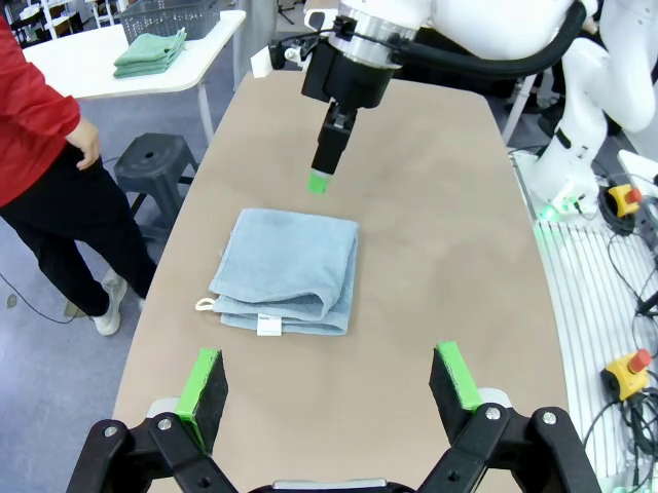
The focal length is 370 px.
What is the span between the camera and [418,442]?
0.394 m

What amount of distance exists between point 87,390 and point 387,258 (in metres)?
1.344

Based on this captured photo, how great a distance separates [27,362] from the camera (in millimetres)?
1223

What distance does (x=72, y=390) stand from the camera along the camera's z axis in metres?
1.192

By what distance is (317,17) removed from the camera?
0.367 m

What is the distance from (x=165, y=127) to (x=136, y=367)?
6.791ft

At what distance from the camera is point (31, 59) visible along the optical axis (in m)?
1.040

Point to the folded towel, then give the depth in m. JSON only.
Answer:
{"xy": [293, 270], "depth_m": 0.520}

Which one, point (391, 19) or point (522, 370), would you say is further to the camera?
point (522, 370)

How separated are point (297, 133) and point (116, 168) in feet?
3.203

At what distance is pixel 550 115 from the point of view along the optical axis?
219.6 centimetres

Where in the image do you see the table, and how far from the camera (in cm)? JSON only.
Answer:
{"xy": [463, 247], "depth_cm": 55.8}

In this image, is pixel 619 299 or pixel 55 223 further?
pixel 55 223

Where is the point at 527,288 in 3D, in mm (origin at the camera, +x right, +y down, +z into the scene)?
(311, 53, 518)

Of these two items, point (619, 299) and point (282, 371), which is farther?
point (619, 299)

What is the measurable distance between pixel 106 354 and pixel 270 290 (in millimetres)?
1196

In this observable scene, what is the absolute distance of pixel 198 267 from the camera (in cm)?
51.9

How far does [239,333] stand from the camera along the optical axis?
0.465 m

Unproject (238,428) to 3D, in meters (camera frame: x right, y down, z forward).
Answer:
(-0.103, 0.204, 0.395)
